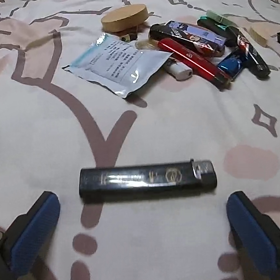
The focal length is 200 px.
Estimate how far from the lens the black lighter @ (147,180) is.
=> 11.0 cm
What's the actual width across the black lighter @ (147,180)?
=> 1.8 cm
Find the distance between the pale packet @ (118,65) and the black lighter @ (147,180).
=> 11.7 cm
Do you think the bed @ (176,115) or the pale packet @ (118,65) is closer to the camera?
=> the bed
